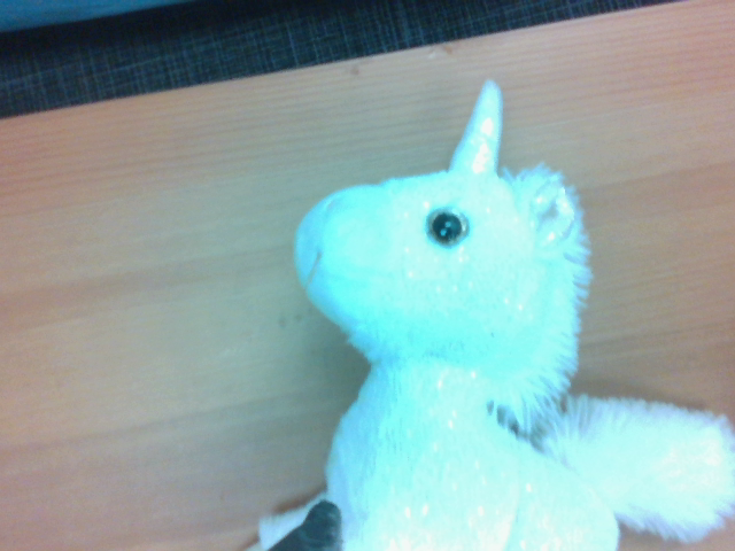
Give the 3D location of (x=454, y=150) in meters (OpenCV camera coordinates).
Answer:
(0.032, -0.044, 0.261)

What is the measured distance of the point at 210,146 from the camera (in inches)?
10.38

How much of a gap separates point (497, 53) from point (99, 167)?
15.6cm

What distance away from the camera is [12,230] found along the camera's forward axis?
0.26 meters

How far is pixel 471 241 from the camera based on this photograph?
21.0 centimetres

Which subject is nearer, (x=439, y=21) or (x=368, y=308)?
(x=368, y=308)

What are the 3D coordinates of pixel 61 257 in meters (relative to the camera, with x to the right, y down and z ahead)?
(-0.114, -0.004, 0.259)

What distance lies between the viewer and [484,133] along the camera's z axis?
0.815ft

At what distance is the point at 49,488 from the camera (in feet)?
0.82

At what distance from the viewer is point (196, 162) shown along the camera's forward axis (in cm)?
26.3

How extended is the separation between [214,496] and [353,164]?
0.13 meters

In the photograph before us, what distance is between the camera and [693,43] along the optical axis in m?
0.27

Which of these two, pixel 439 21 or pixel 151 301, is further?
pixel 439 21

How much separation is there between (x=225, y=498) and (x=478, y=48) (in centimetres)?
19.0

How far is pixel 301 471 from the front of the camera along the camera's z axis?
24.7 centimetres

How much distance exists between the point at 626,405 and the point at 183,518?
0.16 m

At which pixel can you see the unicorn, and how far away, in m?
(459,346), 0.207 m
